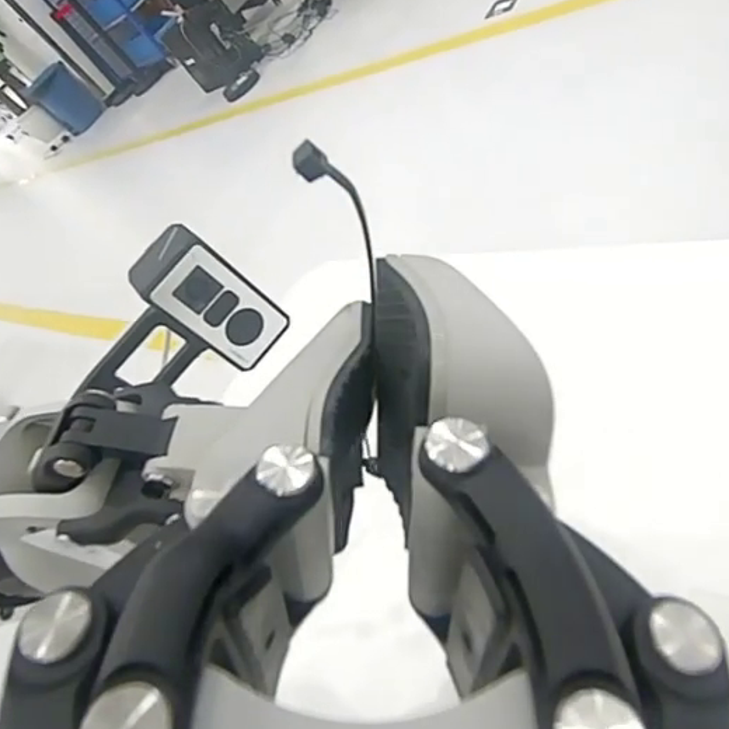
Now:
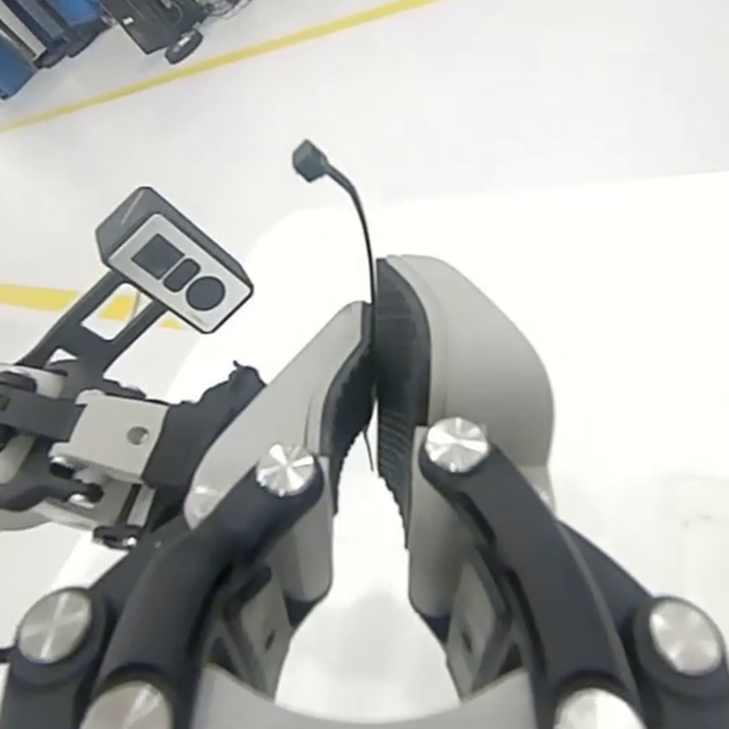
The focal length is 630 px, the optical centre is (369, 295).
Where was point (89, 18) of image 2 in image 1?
[154, 60]
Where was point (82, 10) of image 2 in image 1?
[148, 52]
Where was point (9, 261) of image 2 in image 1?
[70, 290]
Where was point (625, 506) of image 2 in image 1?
hidden
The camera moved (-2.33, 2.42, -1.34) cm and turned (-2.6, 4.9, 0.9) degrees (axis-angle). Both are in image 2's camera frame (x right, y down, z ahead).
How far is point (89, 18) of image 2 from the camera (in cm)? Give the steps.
Same point in image 1: (154, 60)
Lens distortion: small
Corrected for the turn = (154, 60) rotated by (2.6, -4.9, -0.9) degrees = (83, 22)
Disparity in x = 83 - 89 = -6 px, too small to triangulate
Depth ~ 471.4 cm
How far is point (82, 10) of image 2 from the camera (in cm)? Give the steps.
Same point in image 1: (148, 52)
Lens distortion: small
Corrected for the turn = (148, 52) rotated by (2.6, -4.9, -0.9) degrees = (76, 13)
Disparity in x = 76 - 82 = -6 px, too small to triangulate
Depth ~ 467.9 cm
